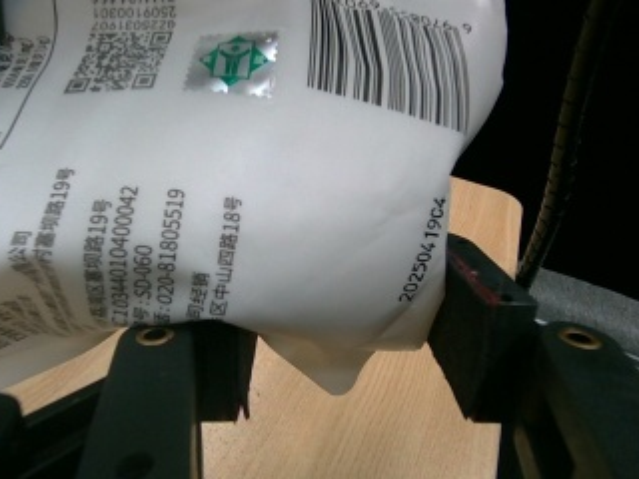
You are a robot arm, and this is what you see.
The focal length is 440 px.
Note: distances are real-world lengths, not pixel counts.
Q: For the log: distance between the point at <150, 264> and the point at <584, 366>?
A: 6.6 cm
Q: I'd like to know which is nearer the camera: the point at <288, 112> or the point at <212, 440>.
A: the point at <288, 112>
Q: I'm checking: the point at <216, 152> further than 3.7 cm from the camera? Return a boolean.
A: true
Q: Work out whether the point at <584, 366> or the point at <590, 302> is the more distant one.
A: the point at <590, 302>
